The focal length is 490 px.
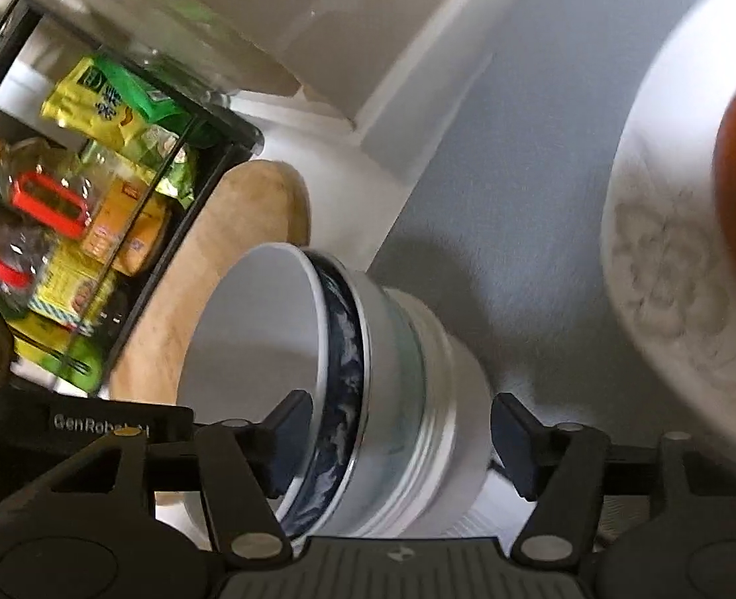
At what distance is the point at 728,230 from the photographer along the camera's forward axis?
0.141 meters

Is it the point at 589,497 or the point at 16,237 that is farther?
the point at 16,237

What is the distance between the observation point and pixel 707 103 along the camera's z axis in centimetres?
15.7

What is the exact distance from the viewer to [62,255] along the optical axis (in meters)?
0.485

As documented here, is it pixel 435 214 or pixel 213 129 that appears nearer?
pixel 435 214

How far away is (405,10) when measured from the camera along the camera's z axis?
264 millimetres

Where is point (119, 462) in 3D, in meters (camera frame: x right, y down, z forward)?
(-0.047, 0.031, 0.081)

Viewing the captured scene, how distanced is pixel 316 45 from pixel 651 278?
211 millimetres

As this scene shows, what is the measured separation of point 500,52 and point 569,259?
0.159 metres

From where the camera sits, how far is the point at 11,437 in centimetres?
12.7

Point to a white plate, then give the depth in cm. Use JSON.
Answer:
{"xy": [682, 292], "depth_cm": 14.2}

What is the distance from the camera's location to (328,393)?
12.3 centimetres

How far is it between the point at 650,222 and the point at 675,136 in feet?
0.140

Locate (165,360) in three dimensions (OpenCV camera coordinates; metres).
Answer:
(-0.190, 0.058, 0.435)

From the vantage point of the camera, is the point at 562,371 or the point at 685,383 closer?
the point at 685,383

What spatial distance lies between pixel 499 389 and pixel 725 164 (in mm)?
134

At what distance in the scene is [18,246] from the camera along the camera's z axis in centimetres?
46.5

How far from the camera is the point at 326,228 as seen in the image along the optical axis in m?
0.359
